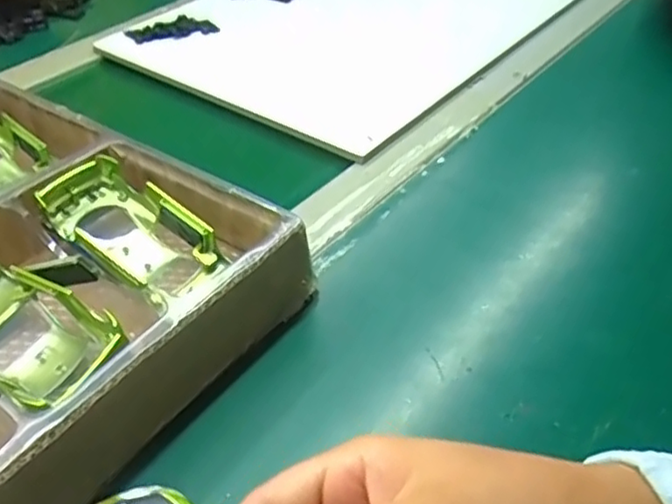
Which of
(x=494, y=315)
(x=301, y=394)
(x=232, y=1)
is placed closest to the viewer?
(x=301, y=394)

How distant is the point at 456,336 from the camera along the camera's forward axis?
35.9 centimetres

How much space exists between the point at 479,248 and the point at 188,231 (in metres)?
0.18

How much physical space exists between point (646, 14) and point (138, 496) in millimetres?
571

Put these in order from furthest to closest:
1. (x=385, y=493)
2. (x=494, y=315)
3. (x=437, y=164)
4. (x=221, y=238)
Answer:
(x=437, y=164)
(x=221, y=238)
(x=494, y=315)
(x=385, y=493)

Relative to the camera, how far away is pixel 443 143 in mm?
498

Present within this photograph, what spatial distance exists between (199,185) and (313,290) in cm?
9.1

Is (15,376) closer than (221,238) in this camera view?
Yes

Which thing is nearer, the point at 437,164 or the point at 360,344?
the point at 360,344

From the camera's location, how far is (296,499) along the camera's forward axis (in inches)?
7.87

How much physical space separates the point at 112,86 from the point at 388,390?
0.44 m

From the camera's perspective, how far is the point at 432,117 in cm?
53.0

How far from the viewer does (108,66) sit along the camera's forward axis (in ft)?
2.08

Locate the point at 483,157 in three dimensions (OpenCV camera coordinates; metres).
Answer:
(0.111, -0.071, 0.504)

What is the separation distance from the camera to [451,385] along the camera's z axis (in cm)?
33.4

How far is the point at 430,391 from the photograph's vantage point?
33.2 centimetres

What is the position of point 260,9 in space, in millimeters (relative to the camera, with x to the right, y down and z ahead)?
(-78, -252, 692)

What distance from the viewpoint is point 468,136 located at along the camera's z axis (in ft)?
1.63

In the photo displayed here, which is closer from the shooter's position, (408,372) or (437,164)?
(408,372)

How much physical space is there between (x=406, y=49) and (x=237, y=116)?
17.2 cm

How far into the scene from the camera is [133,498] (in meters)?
0.18

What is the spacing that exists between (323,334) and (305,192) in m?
0.18

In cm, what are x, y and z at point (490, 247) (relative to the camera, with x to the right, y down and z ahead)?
(9.7, -0.3, 41.8)
